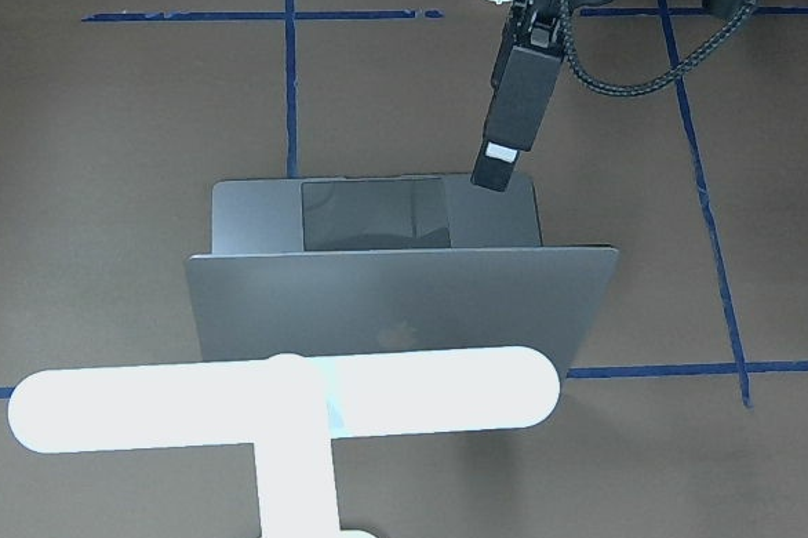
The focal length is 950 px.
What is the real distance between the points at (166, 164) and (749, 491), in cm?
60.4
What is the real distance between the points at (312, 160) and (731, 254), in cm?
41.1
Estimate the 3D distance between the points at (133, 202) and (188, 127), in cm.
9.5
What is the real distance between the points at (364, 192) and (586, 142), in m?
0.234
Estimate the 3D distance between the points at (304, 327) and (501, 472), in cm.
22.7
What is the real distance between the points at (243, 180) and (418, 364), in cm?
47.3
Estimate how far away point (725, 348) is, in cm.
87.2
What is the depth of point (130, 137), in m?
0.930
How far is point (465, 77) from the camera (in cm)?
97.4
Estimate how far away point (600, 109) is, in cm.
96.7
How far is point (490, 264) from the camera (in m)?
0.671
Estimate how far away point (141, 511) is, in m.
0.785
